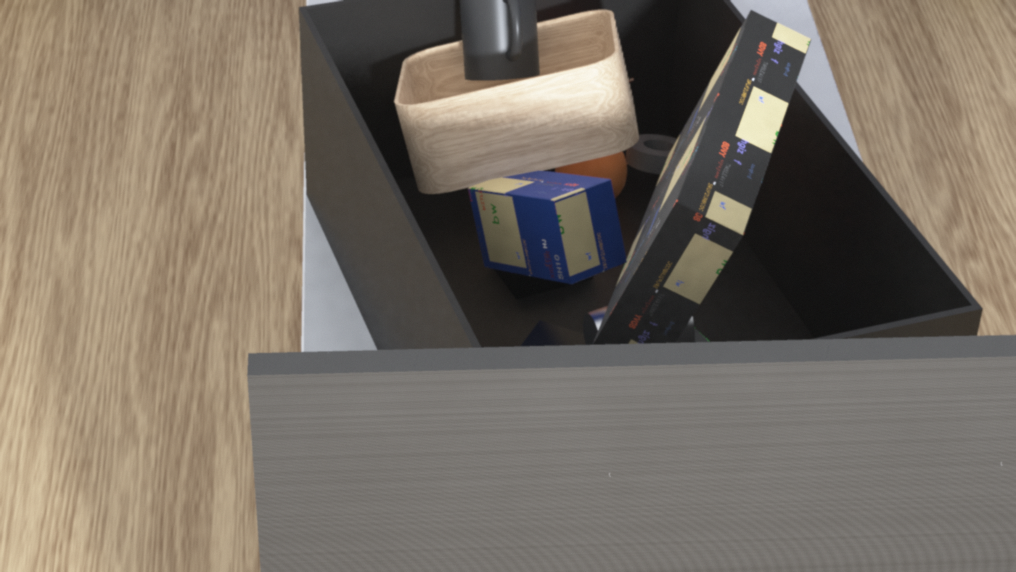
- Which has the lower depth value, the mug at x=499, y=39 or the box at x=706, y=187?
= box
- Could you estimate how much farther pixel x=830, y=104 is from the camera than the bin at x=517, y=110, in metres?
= 0.43
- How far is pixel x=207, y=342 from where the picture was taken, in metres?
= 3.01
